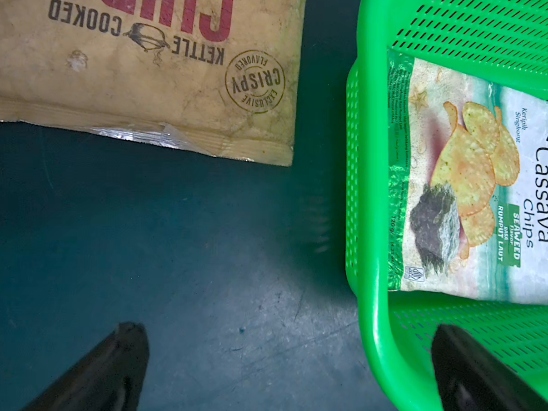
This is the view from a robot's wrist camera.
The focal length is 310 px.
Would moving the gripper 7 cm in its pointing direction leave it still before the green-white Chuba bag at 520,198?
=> yes
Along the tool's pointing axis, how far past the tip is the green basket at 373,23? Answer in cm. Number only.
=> 11.2
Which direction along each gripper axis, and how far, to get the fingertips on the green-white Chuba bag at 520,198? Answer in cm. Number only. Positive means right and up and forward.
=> (+20.7, -5.7, +17.3)
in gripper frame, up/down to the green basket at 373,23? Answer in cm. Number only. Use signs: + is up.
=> +8.0
